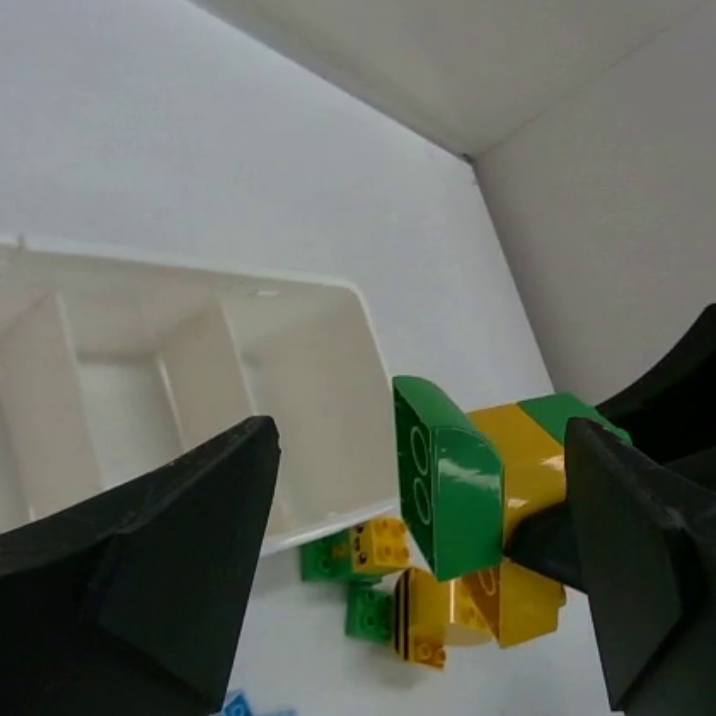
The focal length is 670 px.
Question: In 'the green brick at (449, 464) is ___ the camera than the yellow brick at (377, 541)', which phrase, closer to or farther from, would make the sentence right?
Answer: closer to

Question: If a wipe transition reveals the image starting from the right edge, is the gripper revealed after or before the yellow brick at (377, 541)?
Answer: before

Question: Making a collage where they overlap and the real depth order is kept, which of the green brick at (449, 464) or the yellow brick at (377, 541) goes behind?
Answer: the yellow brick

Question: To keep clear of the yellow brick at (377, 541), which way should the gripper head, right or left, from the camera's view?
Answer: right

